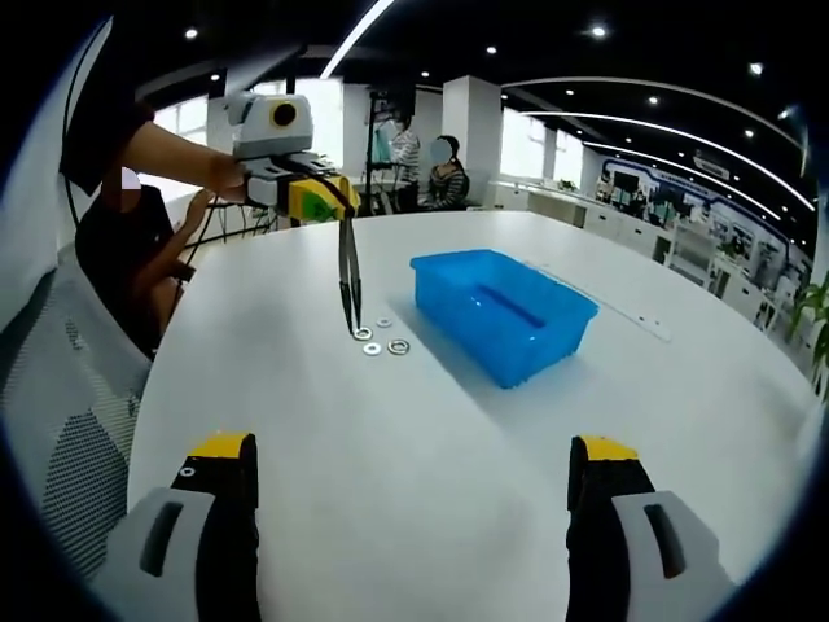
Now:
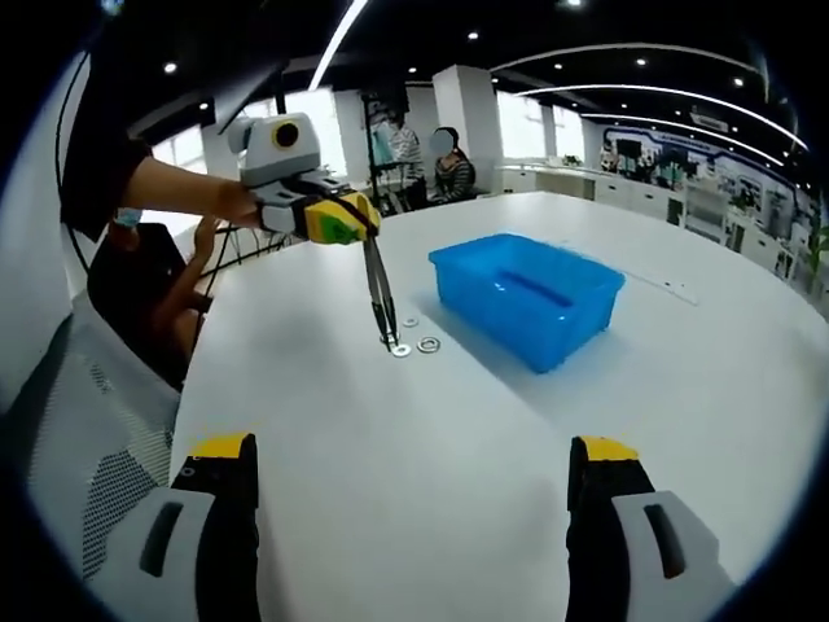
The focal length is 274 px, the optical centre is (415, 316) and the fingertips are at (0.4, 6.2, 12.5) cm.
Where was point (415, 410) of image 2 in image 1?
[378, 408]
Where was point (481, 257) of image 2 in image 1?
[461, 269]
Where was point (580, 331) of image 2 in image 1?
[549, 352]
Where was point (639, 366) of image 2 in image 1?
[603, 391]
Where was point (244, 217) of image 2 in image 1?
[231, 189]
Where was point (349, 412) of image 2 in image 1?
[314, 404]
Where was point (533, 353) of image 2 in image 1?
[499, 368]
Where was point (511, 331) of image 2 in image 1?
[480, 344]
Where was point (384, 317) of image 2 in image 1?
[350, 299]
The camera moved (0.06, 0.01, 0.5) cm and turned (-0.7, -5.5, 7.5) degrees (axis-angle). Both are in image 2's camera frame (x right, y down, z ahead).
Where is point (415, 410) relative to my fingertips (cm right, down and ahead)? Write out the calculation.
Same point in image 1: (378, 408)
Lens distortion: small
With the camera's turn undone = (378, 408) rotated by (0.7, 5.5, -7.5) degrees = (416, 406)
Shift in y = 406 - 410 = -4 px, too small to triangulate
Depth by eye ≈ 17.8 cm
Right of the camera ≈ -0.1 cm
Down from the camera ≈ 6.4 cm
From the fingertips = (right, down, depth) - fingertips = (-0.1, 6.4, 17.8) - (0.4, 6.2, 12.5) = (-0.5, 0.2, 5.3) cm
Between the fingers? no
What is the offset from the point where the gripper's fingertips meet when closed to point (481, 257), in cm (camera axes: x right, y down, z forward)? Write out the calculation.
Same point in image 1: (461, 269)
Lens distortion: small
With the camera's turn undone = (461, 269) rotated by (0.7, 5.5, -7.5) degrees = (482, 257)
Shift in x = 482 - 481 = 1 px, too small to triangulate
Depth by eye ≈ 31.0 cm
Right of the camera ≈ 7.7 cm
Down from the camera ≈ -6.9 cm
From the fingertips = (right, down, depth) - fingertips = (7.7, -6.9, 31.0) - (0.4, 6.2, 12.5) = (7.3, -13.1, 18.5) cm
Between the fingers? no
